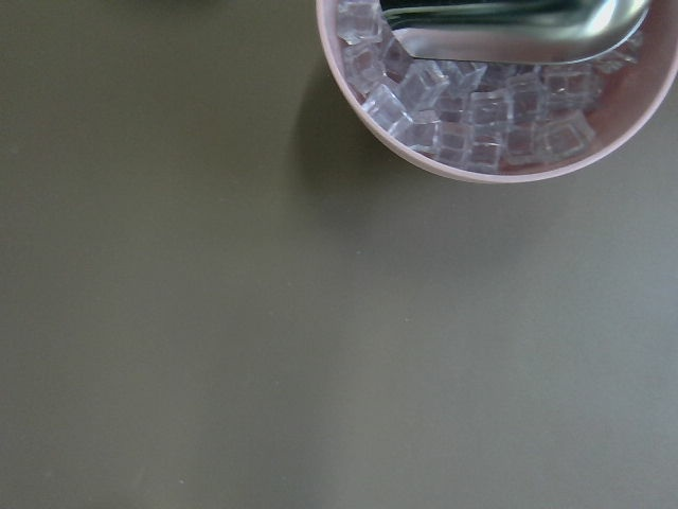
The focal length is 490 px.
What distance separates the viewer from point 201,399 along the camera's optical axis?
0.338 m

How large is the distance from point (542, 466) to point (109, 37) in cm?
43.1

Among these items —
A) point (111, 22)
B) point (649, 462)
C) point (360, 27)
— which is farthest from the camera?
point (111, 22)

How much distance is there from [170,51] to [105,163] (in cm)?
9.4

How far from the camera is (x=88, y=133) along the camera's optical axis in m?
0.354

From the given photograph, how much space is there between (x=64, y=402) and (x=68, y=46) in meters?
0.257

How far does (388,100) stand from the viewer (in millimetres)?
311

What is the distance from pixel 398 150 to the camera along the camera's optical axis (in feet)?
0.906

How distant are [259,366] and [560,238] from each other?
8.96 inches

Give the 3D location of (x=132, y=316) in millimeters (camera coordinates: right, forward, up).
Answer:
(-146, 344, -45)

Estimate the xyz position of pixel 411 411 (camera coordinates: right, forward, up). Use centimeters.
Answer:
(4.9, 33.4, -10.9)

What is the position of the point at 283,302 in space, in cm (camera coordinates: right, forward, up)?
(-4.0, 34.2, -3.5)

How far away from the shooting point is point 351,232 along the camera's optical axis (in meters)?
0.344

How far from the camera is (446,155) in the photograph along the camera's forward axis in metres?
0.308

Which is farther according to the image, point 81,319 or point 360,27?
point 81,319

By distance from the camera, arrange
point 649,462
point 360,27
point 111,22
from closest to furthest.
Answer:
point 360,27
point 649,462
point 111,22

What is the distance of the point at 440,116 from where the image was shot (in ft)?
1.034

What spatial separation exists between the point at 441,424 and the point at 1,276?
12.85 inches

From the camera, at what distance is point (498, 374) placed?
0.335 meters

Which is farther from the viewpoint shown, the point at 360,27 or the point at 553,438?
the point at 553,438

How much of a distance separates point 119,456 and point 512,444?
26.9 cm

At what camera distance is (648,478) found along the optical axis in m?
0.328
